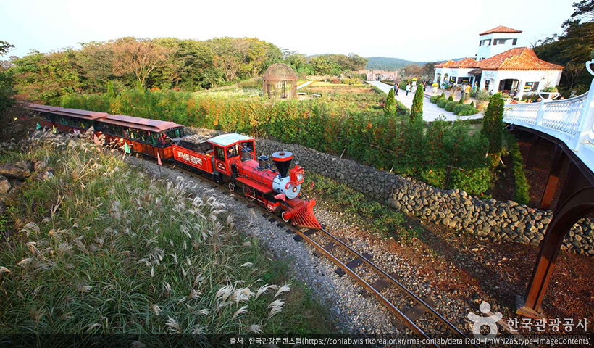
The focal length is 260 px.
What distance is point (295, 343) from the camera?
477cm

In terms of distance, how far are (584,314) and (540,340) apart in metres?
1.54

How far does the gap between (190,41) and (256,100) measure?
3065 cm

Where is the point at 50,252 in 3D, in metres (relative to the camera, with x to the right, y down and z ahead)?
(-4.68, 1.49, 4.96)

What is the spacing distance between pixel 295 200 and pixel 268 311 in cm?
423

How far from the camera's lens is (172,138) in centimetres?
1423

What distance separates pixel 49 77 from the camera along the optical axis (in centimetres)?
3003

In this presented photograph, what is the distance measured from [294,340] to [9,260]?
533cm

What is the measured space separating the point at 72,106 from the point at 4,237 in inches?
1136

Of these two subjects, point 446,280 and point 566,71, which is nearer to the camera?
point 446,280

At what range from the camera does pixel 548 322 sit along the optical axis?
5891 mm

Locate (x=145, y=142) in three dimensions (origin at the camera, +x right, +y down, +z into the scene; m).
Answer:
(-8.37, -1.75, 14.51)

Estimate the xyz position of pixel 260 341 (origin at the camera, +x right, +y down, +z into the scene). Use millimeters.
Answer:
(-591, 2710, 4230)

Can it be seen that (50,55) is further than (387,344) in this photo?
Yes

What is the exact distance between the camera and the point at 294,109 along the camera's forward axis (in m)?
14.4

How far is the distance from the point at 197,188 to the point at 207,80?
33.7 meters

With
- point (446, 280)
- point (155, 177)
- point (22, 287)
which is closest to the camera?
point (22, 287)

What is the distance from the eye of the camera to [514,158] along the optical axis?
418 inches

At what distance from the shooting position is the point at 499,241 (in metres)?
8.41

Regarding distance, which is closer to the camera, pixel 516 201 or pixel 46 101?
pixel 516 201

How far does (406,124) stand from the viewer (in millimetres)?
10625

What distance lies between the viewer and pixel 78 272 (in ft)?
15.1

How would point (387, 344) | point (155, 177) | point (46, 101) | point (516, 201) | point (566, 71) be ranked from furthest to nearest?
point (46, 101) → point (566, 71) → point (155, 177) → point (516, 201) → point (387, 344)
